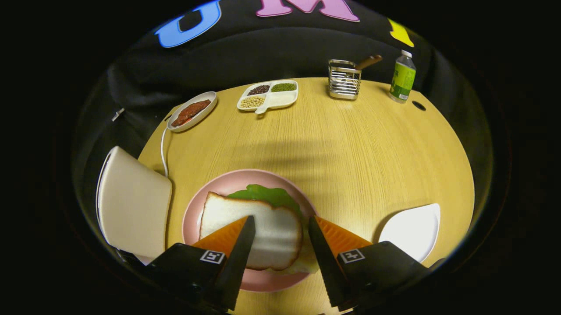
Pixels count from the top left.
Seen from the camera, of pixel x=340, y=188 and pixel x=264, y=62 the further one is pixel x=264, y=62.
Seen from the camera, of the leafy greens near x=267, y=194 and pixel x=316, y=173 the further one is pixel x=316, y=173.
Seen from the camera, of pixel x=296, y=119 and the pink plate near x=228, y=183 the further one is pixel x=296, y=119.
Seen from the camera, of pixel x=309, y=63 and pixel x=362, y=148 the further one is pixel x=309, y=63.
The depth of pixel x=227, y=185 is 20.2 cm.
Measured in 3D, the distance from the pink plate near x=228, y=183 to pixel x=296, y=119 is 19.8 cm.
